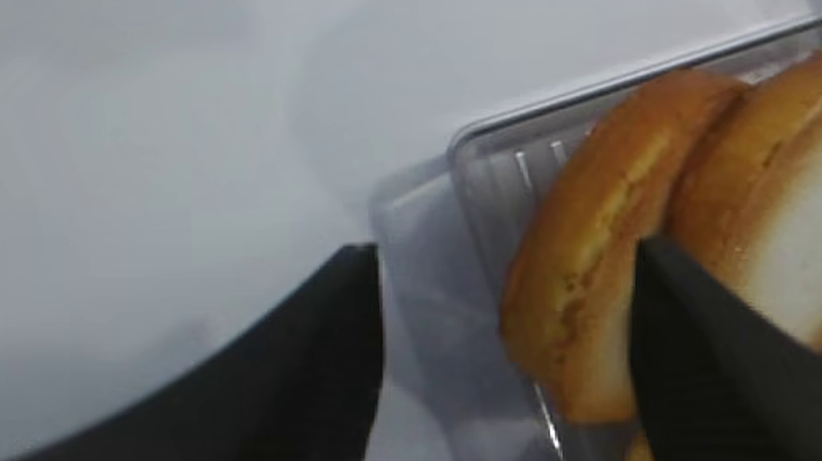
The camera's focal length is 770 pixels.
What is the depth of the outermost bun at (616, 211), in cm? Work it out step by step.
Real size ≈ 8.4 cm
Edge pixels: (553, 398), (663, 77)
Size in the image = √((663 - 553)² + (398 - 77)²) = 339 px
Depth = focal length × real size / size in the image = 770 × 8.4 / 339 = 19.1 cm
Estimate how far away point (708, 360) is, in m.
0.084
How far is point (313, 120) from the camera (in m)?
0.249
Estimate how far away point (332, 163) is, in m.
0.251
